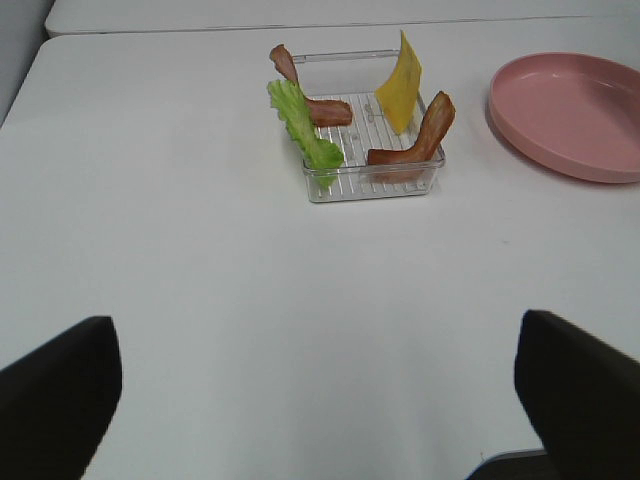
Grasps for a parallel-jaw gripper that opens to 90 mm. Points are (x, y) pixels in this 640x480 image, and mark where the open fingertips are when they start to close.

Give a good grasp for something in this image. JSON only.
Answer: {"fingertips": [[344, 199], [368, 140]]}

